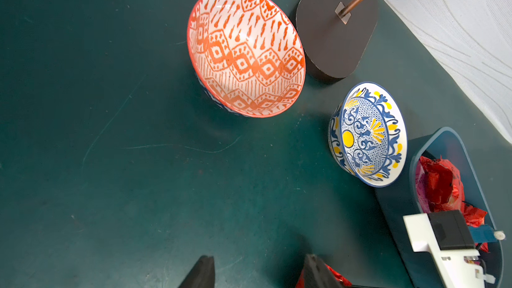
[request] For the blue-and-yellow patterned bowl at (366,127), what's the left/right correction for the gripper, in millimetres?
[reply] right 142 millimetres
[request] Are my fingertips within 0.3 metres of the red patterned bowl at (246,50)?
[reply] yes
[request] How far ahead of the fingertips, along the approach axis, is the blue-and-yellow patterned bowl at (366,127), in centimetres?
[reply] 20.4 centimetres
